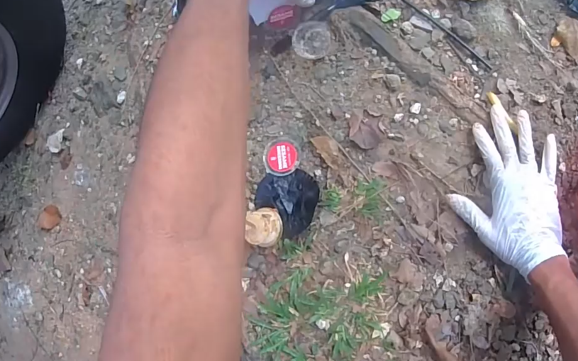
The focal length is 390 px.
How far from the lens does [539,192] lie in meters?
0.395

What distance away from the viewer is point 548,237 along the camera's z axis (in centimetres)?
37.7

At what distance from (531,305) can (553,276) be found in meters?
0.101

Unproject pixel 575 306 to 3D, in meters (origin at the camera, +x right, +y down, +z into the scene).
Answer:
(0.299, 0.116, 0.304)

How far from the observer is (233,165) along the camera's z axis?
0.777ft

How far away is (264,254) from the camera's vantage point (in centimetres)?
50.2

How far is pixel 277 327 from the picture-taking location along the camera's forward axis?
0.490 meters

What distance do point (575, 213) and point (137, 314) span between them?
1.689 ft

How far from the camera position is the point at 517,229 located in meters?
0.394

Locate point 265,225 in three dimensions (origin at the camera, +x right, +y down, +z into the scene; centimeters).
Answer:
(-2.9, 5.6, 47.5)

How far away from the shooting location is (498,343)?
42.1 centimetres

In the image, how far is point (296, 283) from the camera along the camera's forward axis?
1.586 ft

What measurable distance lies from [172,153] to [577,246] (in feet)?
1.622

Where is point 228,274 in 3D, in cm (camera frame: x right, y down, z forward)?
(-3.3, 5.1, 20.5)

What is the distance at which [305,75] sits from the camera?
0.492m

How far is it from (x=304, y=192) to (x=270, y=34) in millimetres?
217
